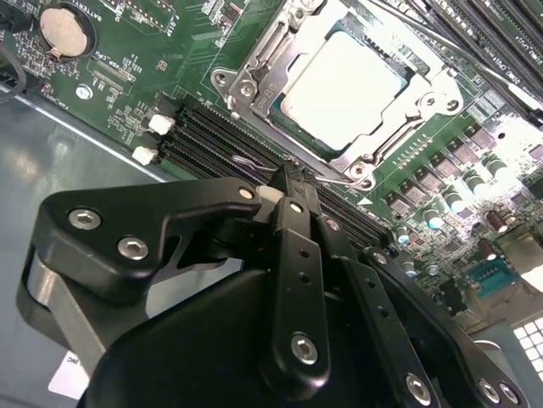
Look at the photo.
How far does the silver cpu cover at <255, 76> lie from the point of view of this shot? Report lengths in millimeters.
151 millimeters
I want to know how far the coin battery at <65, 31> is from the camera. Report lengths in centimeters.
14.4 centimeters
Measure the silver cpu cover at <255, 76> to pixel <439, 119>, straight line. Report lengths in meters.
0.090 meters
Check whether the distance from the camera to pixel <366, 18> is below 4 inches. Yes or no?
no
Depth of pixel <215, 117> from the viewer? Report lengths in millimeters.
165 millimeters
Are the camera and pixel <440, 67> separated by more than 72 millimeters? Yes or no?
yes
